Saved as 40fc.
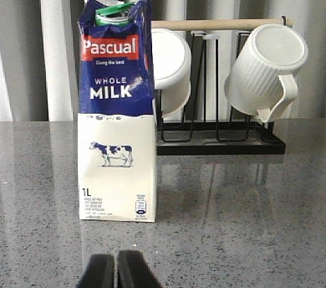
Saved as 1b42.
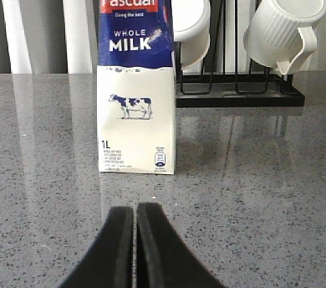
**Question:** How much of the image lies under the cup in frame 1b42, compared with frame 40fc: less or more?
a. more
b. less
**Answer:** a

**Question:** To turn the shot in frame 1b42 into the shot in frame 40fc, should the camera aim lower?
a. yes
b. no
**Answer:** b

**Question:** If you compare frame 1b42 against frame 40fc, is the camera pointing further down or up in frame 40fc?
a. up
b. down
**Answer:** a

